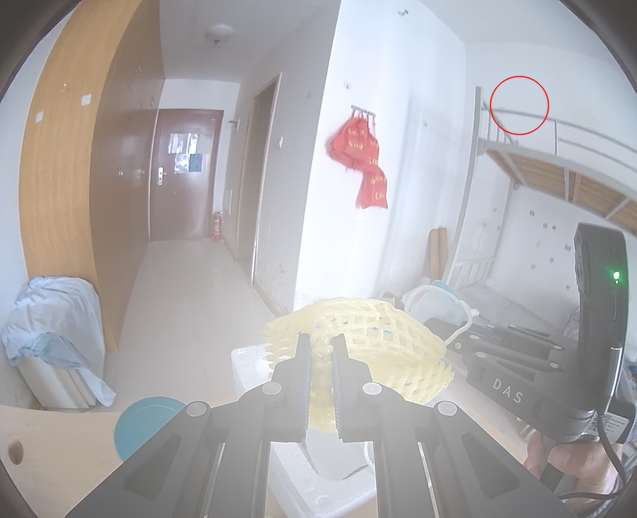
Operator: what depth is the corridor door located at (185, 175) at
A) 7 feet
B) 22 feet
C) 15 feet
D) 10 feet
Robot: D
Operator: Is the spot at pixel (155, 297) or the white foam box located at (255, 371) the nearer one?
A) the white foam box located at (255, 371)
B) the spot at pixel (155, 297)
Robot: A
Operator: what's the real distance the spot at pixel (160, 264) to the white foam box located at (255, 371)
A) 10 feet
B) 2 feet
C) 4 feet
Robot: A
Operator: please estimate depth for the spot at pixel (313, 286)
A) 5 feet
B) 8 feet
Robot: A
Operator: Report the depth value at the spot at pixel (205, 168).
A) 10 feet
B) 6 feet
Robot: A
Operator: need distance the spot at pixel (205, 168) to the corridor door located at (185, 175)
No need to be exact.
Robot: 1 foot
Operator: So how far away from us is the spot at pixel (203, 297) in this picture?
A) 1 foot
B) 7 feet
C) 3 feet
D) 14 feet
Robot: B
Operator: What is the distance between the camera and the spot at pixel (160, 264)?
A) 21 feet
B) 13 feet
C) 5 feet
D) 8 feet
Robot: D
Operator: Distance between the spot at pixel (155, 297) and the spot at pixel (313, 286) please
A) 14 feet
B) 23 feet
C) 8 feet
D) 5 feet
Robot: D
